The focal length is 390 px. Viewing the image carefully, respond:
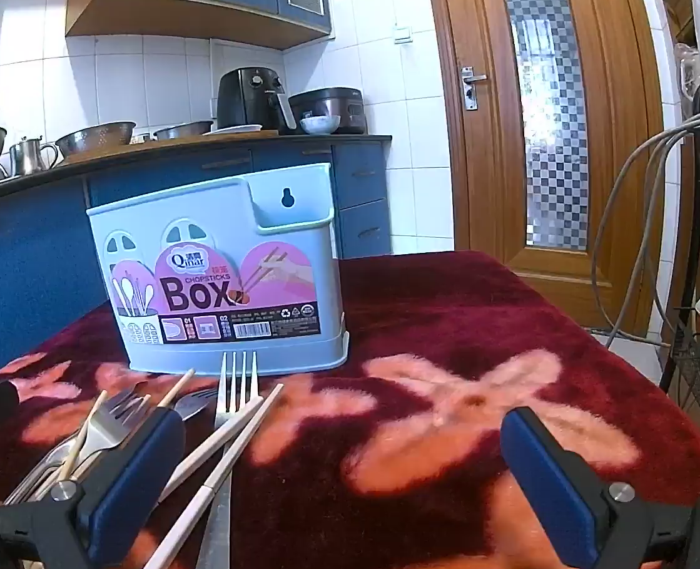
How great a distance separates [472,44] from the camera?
125.7cm

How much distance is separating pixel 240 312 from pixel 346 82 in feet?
5.379

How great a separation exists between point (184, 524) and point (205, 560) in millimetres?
19

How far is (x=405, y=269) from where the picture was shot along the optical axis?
48.6 centimetres

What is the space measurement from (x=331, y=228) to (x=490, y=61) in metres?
1.413

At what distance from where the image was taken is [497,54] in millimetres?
1223

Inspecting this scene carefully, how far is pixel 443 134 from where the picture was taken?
146.6 centimetres

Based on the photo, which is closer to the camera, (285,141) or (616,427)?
(616,427)

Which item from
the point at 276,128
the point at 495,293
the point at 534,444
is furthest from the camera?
the point at 276,128

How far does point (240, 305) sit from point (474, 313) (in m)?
0.207

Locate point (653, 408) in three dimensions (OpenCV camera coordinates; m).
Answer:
(0.175, 0.068, 0.161)

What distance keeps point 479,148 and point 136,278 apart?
1433mm

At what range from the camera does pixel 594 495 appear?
0.062 m

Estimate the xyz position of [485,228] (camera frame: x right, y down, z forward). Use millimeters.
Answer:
(553, -233, 1498)

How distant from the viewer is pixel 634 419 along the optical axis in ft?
0.515

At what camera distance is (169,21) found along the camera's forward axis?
102.4cm

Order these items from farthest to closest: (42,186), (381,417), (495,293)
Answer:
(42,186), (495,293), (381,417)

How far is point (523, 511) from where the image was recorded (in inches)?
4.84

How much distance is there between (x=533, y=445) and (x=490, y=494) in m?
0.067

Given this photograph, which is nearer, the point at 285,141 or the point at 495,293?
the point at 495,293

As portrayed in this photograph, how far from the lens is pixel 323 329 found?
270 mm

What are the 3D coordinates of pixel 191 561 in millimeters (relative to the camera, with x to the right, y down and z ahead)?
(-62, 109, 113)
